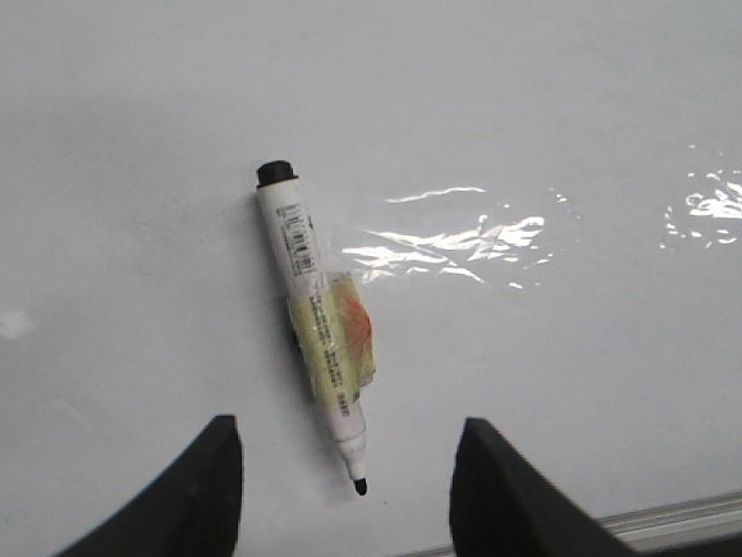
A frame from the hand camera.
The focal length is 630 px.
Query: Determine if the end effector, advanced 7 centimetres along its pointing direction, would still be short of the whiteboard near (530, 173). Return a boolean.
Result: True
Query: Does the marker lie closer than 5 centimetres to the tips of the claw? Return a boolean.
Result: False
Query: The gripper needs to line up with the whiteboard; what side-to-side move does that take? Tell me briefly.
Result: 7.4 centimetres right or so.
Query: How much do I need to move up or down, in my own frame, to center the gripper on the whiteboard? Answer in a sentence.
Result: It's 2.4 centimetres up.
